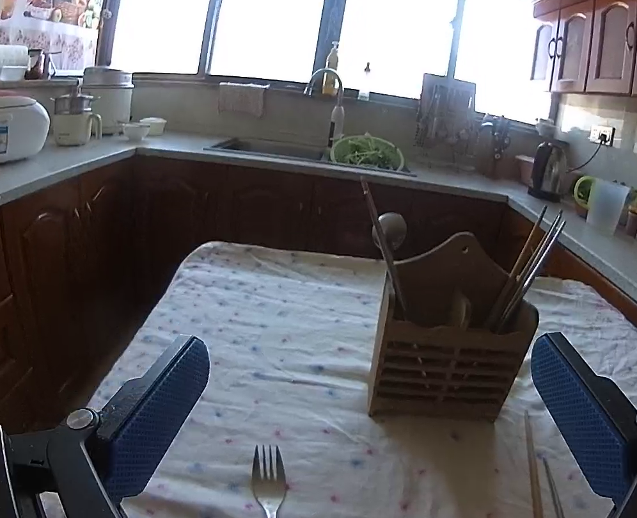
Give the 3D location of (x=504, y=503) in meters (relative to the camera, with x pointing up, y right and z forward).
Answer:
(-0.223, 0.155, 0.274)

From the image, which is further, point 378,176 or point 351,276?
point 378,176

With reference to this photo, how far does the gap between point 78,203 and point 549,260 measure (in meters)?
1.444

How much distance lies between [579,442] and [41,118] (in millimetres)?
1376

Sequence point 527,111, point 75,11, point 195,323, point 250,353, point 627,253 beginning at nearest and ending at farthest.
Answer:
point 250,353 → point 195,323 → point 627,253 → point 75,11 → point 527,111

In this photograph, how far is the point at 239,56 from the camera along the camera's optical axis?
6.281 ft

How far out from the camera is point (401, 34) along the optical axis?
1.797 m

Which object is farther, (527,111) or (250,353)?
(527,111)

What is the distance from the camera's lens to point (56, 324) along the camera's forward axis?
1016 mm

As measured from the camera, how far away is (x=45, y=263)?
0.943 m

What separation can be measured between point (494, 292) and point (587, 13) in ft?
4.987

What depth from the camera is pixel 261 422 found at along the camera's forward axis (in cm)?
35.8

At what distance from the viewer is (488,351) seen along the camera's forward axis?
343 millimetres

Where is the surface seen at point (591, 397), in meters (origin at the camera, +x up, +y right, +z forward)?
(-0.034, 0.060, 0.070)

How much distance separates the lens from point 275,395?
0.398 metres

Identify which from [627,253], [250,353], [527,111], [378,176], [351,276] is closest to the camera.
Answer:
[250,353]

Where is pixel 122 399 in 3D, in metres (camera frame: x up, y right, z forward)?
(-0.033, -0.046, 0.079)

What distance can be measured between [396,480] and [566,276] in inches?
33.73

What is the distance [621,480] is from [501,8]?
2.348m

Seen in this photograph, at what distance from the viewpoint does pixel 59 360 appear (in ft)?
3.397

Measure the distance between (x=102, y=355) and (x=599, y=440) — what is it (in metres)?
1.599

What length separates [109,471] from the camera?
6.4 centimetres

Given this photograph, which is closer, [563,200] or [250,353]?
[250,353]
